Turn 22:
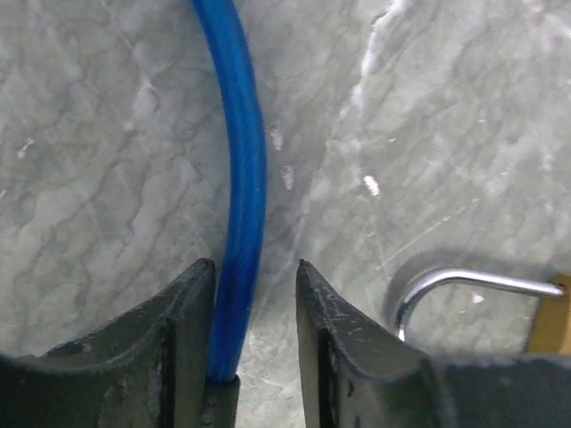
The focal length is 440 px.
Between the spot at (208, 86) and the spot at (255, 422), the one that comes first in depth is the spot at (208, 86).
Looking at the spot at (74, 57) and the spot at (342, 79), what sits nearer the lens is the spot at (74, 57).
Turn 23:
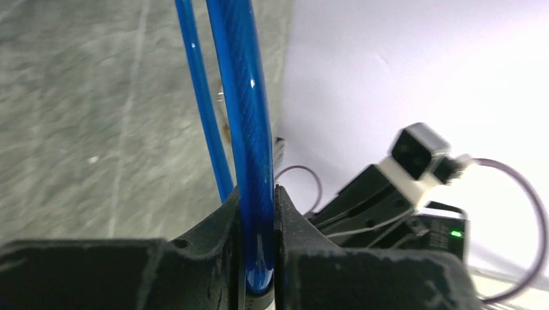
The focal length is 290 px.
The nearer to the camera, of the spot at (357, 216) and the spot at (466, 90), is the spot at (357, 216).
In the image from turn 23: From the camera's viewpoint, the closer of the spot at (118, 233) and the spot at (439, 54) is the spot at (118, 233).
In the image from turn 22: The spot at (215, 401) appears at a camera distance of 143mm.
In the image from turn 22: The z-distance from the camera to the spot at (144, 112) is 141mm.
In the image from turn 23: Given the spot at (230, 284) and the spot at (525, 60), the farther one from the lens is the spot at (525, 60).
